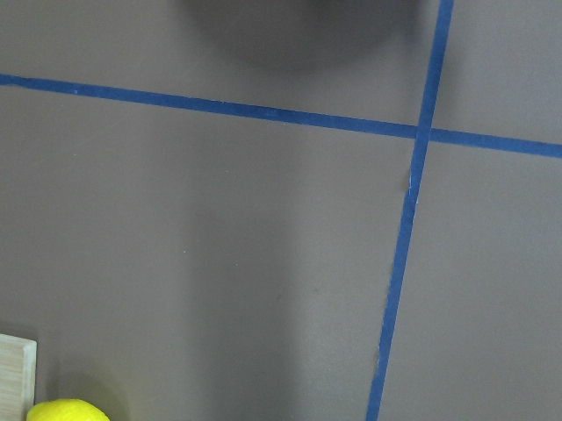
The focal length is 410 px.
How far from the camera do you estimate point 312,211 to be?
1.087 feet

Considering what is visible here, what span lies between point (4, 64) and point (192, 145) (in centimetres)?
18.0

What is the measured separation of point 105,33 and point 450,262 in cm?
33.7

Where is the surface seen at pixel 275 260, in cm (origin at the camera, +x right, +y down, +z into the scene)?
(-0.6, 4.3, 33.9)

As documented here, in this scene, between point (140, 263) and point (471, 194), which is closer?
point (471, 194)

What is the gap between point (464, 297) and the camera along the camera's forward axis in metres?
0.325

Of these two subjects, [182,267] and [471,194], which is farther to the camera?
[182,267]

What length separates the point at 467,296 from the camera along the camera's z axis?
325mm

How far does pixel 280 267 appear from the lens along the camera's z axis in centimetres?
33.9

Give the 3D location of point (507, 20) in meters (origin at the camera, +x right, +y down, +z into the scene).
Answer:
(0.168, -0.141, 0.301)

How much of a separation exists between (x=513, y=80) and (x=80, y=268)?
38.7 cm

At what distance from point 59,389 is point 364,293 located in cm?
29.4

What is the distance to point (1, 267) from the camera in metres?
0.368

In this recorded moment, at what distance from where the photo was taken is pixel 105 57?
1.105 ft

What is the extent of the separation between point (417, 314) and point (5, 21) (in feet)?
1.392

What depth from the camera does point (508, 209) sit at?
31.5 centimetres

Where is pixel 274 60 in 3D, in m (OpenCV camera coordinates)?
(-0.006, -0.118, 0.322)

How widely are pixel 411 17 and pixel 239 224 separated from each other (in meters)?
0.210

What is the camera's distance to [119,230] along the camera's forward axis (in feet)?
1.153

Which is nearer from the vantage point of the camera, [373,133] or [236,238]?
[373,133]

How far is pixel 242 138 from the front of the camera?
1.087ft
